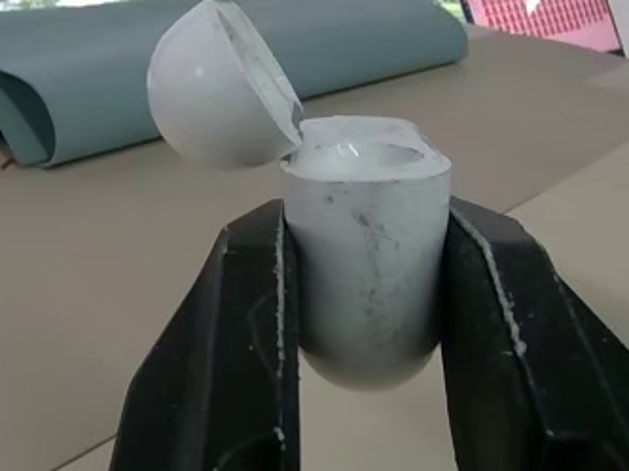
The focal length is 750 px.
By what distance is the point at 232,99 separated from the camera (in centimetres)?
7.8

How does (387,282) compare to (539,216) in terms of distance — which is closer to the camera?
(387,282)

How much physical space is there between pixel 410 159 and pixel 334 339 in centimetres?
2.3

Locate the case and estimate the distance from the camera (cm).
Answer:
[360, 256], 8.0 cm

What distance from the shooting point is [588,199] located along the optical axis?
393mm

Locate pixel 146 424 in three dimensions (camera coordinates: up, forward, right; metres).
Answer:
(-0.016, 0.063, -0.014)

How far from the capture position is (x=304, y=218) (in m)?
0.083

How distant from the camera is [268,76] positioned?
8.4cm

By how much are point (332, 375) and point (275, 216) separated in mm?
21

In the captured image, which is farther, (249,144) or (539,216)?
(539,216)

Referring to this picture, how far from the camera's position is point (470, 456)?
0.250 feet

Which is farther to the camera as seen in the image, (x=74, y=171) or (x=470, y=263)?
(x=74, y=171)

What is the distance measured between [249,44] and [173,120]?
0.040 ft

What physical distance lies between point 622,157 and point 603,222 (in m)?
0.098

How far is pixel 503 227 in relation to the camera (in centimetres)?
8.2

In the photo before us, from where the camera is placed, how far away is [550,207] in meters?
0.382

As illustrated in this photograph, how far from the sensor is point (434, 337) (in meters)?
0.090

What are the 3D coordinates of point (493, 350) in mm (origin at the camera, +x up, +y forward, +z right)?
(-10, 69, 16)
